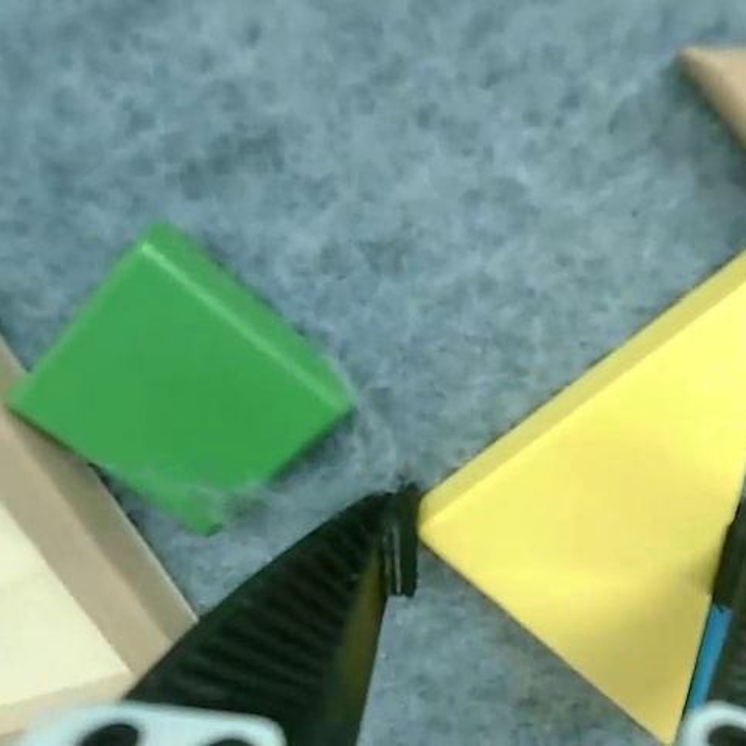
Before I do anything, I need to know how wide the green square block is.
0.034 metres
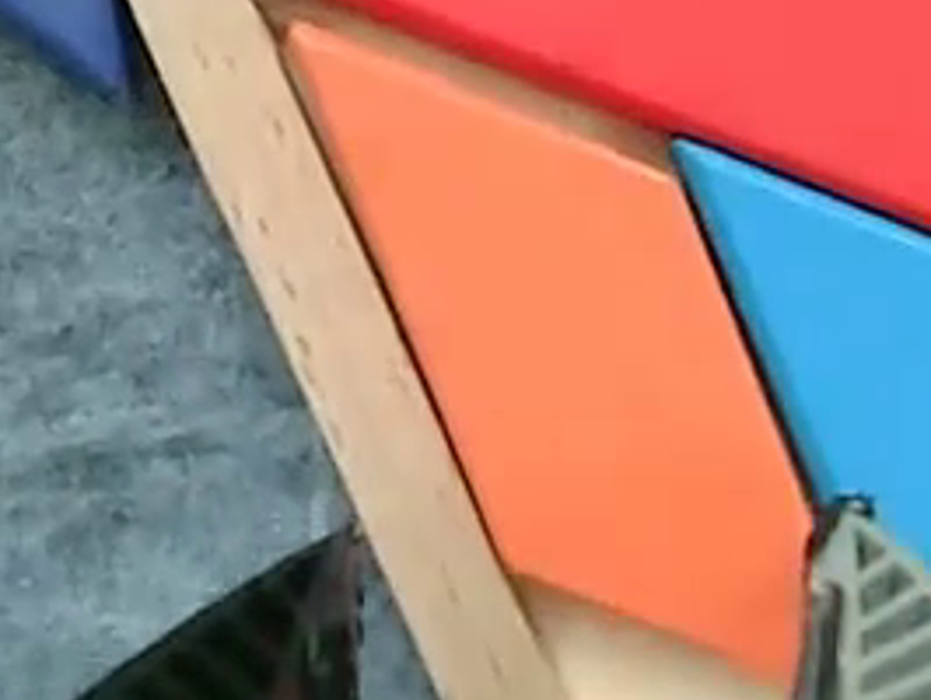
Before I do anything, I need to know how wide the orange parallelogram is.
0.025 metres
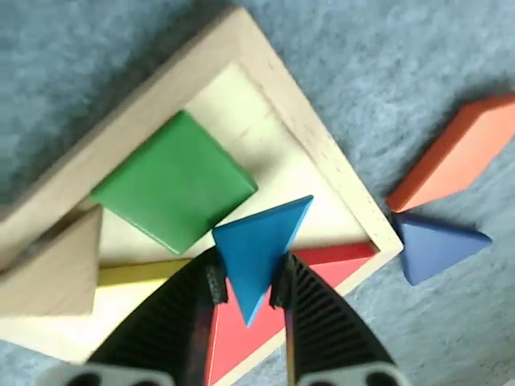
Before I do anything, I need to know how wide the green square is.
0.033 metres
